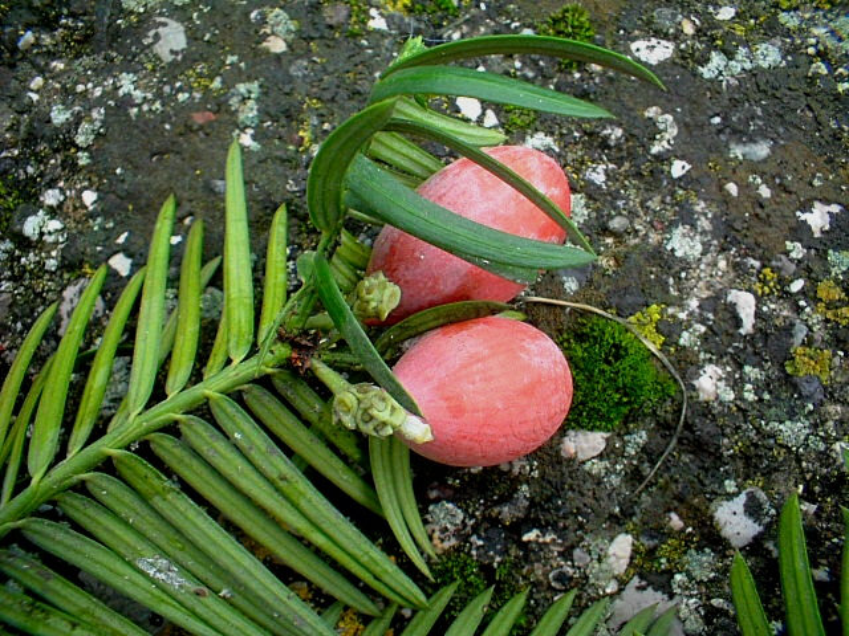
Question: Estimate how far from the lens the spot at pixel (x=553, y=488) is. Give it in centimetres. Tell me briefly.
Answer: From the viewpoint of this photo, the spot at pixel (x=553, y=488) is 16.6 centimetres away.

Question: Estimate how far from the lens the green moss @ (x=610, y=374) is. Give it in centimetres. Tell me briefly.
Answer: From the viewpoint of this photo, the green moss @ (x=610, y=374) is 16.7 centimetres away.

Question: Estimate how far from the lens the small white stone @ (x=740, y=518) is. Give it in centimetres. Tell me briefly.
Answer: From the viewpoint of this photo, the small white stone @ (x=740, y=518) is 16.5 centimetres away.

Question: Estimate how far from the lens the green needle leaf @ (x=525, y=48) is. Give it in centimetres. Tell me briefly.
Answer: From the viewpoint of this photo, the green needle leaf @ (x=525, y=48) is 13.5 centimetres away.

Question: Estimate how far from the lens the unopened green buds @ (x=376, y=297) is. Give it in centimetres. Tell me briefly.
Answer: From the viewpoint of this photo, the unopened green buds @ (x=376, y=297) is 14.5 centimetres away.

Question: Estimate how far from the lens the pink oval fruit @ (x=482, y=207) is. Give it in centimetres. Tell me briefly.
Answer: From the viewpoint of this photo, the pink oval fruit @ (x=482, y=207) is 14.6 centimetres away.

